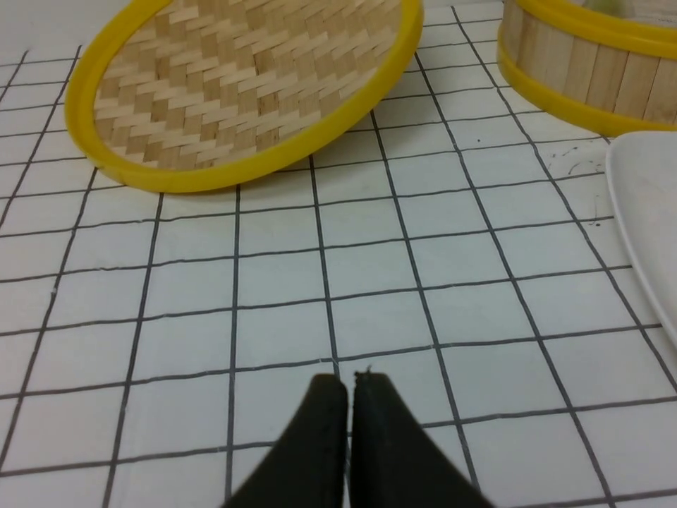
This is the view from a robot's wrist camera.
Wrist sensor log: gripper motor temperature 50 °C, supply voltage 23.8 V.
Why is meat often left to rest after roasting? Resting helps the meat keep more of its juices when it is cut.
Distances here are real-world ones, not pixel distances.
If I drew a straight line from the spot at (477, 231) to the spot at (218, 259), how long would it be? 14.3 cm
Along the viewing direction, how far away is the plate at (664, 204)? 35.2 cm
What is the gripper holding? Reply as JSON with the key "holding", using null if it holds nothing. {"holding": null}
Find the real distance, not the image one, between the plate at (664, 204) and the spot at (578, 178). 5.3 cm
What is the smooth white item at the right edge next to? A round container with yellow bands
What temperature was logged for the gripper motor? 50 °C
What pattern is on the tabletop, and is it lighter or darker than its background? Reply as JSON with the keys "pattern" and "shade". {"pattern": "grid lines", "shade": "darker"}
